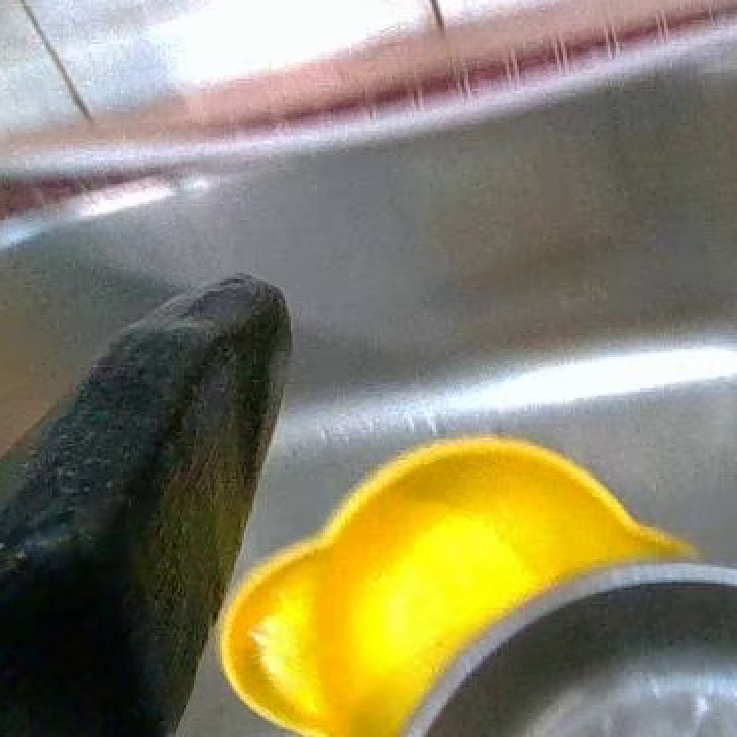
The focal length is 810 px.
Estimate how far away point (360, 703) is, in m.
0.240
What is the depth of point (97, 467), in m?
0.061
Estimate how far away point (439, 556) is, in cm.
26.8
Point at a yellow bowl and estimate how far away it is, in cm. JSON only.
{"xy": [420, 578], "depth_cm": 26.6}
